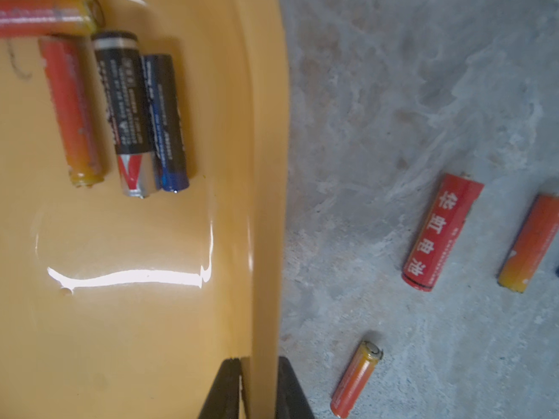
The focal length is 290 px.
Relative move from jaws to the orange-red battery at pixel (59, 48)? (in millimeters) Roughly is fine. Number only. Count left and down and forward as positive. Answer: [+66, -90, +44]
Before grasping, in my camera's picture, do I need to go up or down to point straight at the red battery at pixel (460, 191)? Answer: up
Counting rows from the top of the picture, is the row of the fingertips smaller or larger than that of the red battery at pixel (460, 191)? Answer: larger
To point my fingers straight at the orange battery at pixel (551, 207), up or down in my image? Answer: up
